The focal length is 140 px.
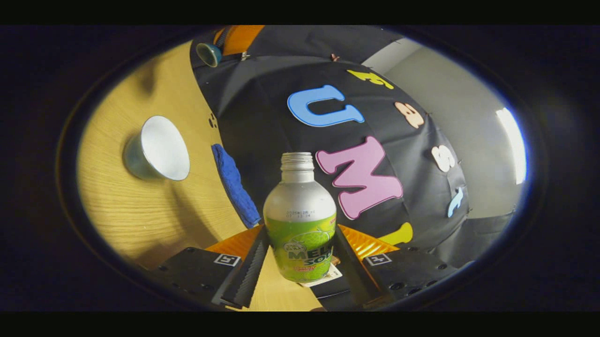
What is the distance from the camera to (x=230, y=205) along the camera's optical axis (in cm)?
32.7

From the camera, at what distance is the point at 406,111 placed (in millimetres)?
581

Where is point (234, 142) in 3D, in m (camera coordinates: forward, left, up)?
(0.538, 0.280, 0.179)

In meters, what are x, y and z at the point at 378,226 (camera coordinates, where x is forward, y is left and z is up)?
(0.534, -0.357, -0.239)

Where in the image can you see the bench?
(121, 206)

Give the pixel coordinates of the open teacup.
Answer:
(158,149)

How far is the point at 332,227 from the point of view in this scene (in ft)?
0.38

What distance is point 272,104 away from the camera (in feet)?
1.75

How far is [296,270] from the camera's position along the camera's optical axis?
110 millimetres

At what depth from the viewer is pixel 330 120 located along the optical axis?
541 mm

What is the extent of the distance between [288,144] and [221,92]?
0.50m

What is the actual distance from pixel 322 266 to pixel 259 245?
0.227ft

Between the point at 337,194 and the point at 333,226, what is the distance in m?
0.43

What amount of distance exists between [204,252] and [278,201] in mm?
78

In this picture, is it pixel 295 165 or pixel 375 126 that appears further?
pixel 375 126

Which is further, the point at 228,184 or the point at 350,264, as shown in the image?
the point at 228,184

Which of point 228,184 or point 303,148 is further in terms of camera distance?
point 303,148

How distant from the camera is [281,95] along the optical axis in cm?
53.1

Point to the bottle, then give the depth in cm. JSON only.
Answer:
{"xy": [300, 220], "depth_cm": 10.3}

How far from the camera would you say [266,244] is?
0.415ft
